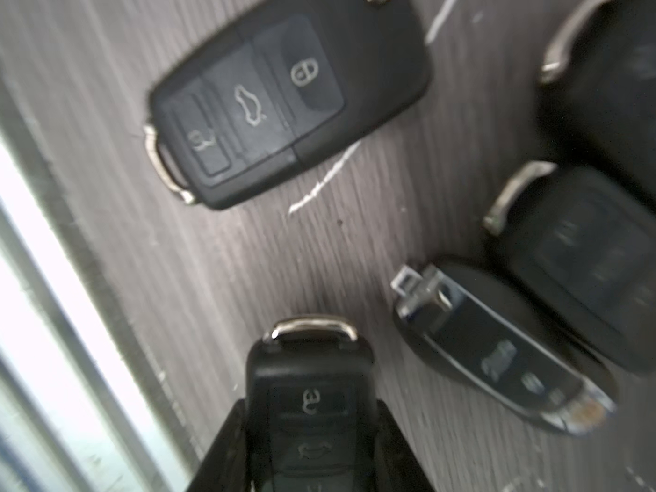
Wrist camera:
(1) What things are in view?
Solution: Several car key fobs, a wood-grain surface, gripper fingers, a metallic strip
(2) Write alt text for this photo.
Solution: Several dark car key fobs lie on a grayish wood-grain surface, with one between gripper fingers at the bottom edge.
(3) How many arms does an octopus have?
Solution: Eight
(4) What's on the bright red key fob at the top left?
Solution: That fob is black, not red; it has lock, trunk and unlock symbols
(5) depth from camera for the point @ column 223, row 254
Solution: 96 mm
